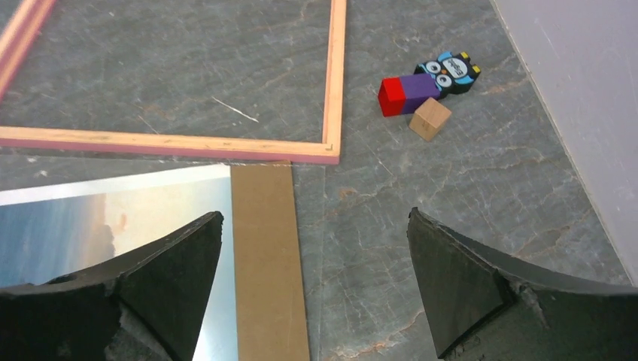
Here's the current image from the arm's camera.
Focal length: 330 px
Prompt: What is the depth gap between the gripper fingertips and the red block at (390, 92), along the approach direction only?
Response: ~22.3 centimeters

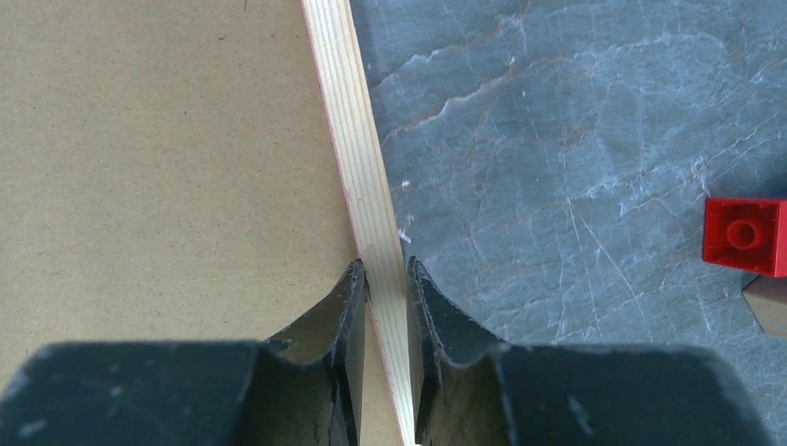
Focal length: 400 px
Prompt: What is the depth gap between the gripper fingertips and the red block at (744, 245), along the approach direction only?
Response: ~2.3 centimeters

